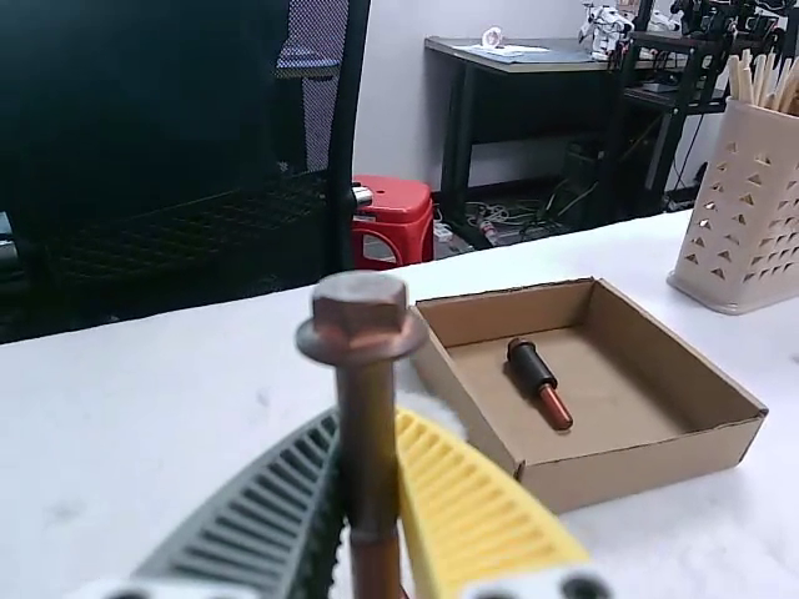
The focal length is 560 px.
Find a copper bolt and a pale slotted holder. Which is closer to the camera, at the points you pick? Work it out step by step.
Copper bolt: pixel (360, 322), depth ~ 9.2 cm
Pale slotted holder: pixel (743, 201), depth ~ 43.3 cm
Depths: 9.2 < 43.3
Closer to the camera: copper bolt
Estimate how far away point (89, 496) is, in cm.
30.0
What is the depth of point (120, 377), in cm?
38.6
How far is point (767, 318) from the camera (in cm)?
46.6
